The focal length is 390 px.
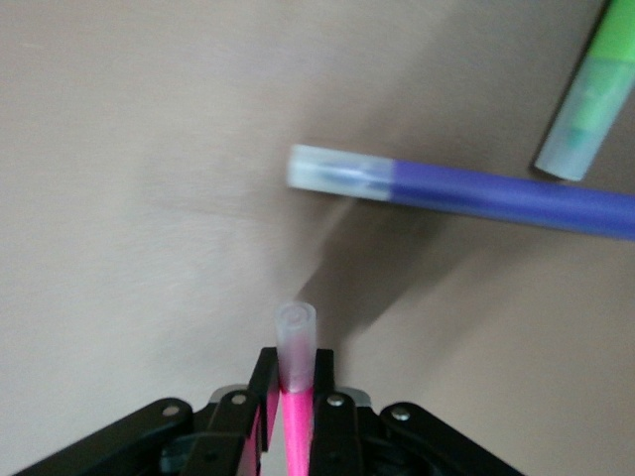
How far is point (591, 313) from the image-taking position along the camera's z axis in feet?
0.527

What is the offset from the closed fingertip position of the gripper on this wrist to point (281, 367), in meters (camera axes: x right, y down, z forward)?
(-0.005, -0.012, -0.011)

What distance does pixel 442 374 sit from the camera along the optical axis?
0.609 ft

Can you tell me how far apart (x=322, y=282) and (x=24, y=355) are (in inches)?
7.01

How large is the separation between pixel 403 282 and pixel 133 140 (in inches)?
4.85

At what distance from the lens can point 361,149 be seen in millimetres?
141

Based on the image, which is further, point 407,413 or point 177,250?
point 177,250

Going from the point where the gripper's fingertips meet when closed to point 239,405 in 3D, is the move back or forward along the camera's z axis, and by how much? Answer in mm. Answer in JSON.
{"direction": "back", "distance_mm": 49}

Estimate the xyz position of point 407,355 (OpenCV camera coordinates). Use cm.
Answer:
(4.1, 5.4, 18.3)

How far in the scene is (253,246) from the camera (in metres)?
0.165

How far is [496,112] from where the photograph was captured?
129mm

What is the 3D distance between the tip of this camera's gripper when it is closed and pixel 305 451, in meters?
0.032

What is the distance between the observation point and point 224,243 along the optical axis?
0.166 meters

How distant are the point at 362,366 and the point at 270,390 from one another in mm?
66

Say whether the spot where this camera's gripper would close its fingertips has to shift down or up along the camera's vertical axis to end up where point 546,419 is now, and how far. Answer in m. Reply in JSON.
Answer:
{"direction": "down", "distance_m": 0.027}

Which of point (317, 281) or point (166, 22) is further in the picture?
point (317, 281)

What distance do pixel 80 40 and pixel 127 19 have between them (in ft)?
0.065

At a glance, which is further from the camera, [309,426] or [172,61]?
[309,426]

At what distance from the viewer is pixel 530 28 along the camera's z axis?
117 millimetres

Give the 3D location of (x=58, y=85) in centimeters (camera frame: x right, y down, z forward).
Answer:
(-9.7, -5.8, 14.1)

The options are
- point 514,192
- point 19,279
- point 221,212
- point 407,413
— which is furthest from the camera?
point 19,279

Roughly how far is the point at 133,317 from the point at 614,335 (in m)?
0.222

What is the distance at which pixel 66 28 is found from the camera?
13.2cm

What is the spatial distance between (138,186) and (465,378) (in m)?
0.172

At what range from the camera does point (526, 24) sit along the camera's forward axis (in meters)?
0.117

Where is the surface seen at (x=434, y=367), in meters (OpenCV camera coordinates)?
(0.055, 0.060, 0.184)

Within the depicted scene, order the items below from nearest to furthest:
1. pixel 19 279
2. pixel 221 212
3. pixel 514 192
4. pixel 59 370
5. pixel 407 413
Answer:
pixel 407 413 < pixel 514 192 < pixel 221 212 < pixel 19 279 < pixel 59 370
